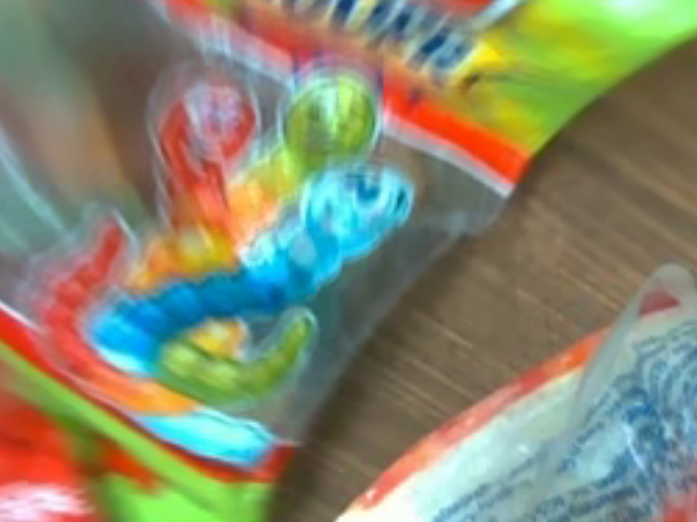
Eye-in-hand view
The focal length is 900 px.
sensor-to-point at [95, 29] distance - 0.152 metres
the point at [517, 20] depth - 0.125 metres
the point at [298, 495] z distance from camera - 0.192 metres
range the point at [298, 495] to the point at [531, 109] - 0.095 metres
